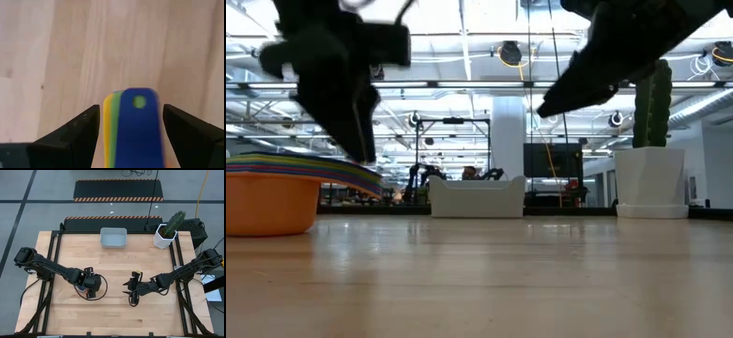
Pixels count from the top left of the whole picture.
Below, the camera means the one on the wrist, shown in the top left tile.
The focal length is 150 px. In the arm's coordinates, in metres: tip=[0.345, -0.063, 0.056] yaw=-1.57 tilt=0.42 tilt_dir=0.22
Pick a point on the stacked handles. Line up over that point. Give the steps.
Stacked handles: at (133, 126)
Where the gripper would land: (132, 111)
Offset right in the picture ≈ 0.001 m
Offset up in the picture ≈ -0.009 m
Picture right, in the arm's axes = (cos(yaw), sin(yaw)) = (cos(-1.57), sin(-1.57)) = (0.001, -1.000)
Picture up, in the arm's axes = (-sin(yaw), cos(yaw)) = (1.000, 0.001)
Move = offset right × picture right + offset up × picture up = 0.001 × (0.001, -1.000) + (-0.009) × (1.000, 0.001) = (-0.009, -0.001) m
Goal = tip + move = (0.345, -0.063) + (-0.009, -0.001) = (0.336, -0.064) m
Length of the move = √((-0.009)² + (-0.001)²) = 0.009 m
Lined up to begin with (within 0.02 m)? 0.009 < 0.02, so yes
